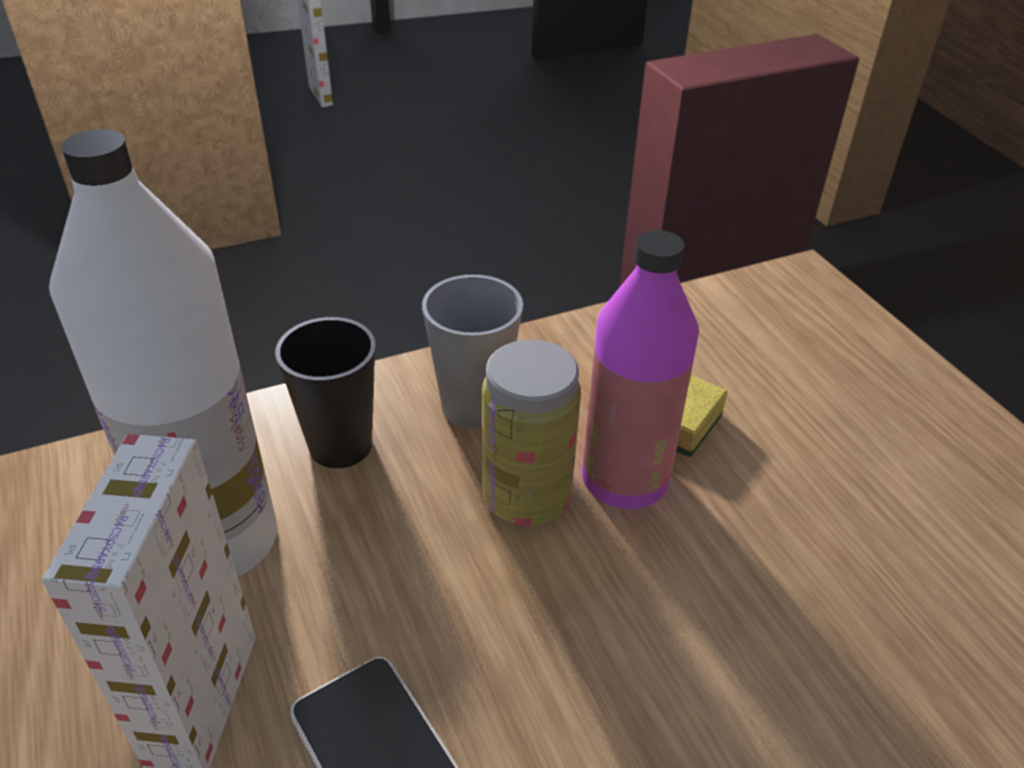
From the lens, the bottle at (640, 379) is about 60 centimeters away.
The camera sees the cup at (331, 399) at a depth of 66 centimeters.
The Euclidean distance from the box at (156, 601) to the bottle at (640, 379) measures 32 centimeters.
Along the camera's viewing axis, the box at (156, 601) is 45 centimeters out.
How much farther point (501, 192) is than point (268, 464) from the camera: 216 centimeters.
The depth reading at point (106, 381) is 51 centimeters.
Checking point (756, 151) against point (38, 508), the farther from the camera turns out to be point (756, 151).
